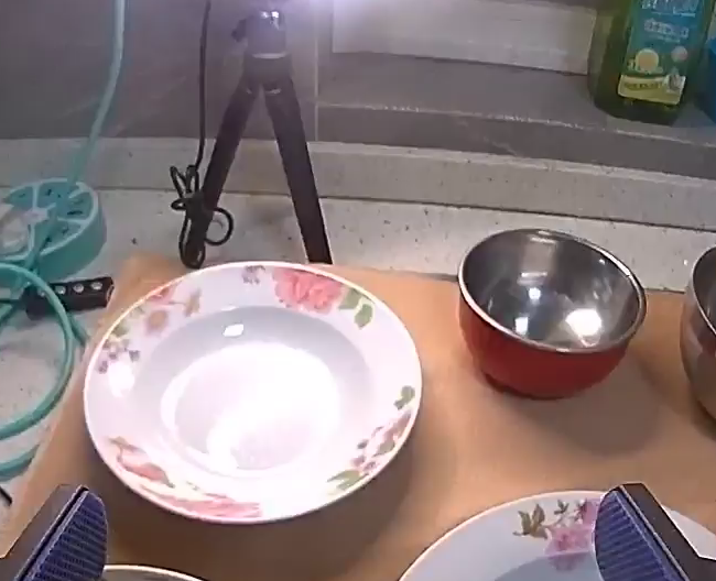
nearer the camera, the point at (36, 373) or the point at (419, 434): point at (419, 434)
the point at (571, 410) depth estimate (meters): 0.371
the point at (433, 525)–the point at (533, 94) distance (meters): 0.408
